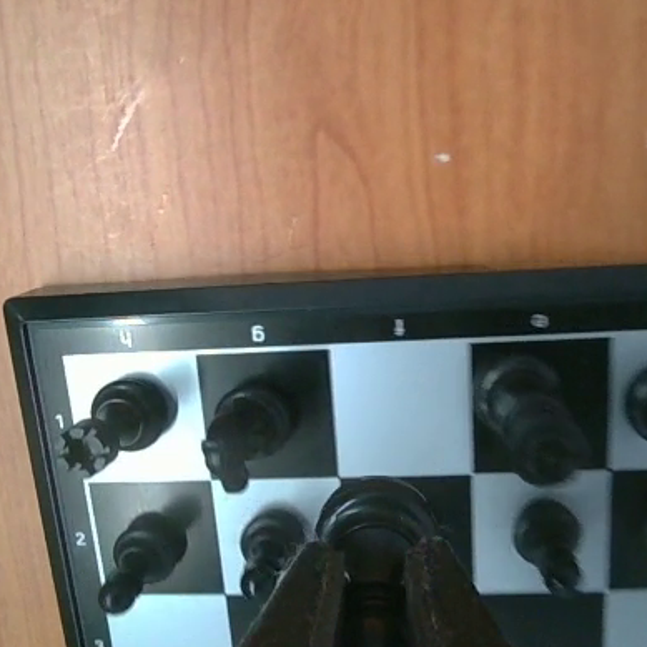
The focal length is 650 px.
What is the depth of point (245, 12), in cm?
15.0
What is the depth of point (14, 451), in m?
0.179
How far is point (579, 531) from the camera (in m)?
0.150
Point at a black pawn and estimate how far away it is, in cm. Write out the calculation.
Location: (152, 546)
Edges: (100, 604), (174, 521)
Size in pixels = √((174 - 100)² + (604 - 521)²) = 111 px
True size ≈ 2.6 cm
Depth = focal length × true size / size in pixels = 650 × 2.6 / 111 = 15.2 cm
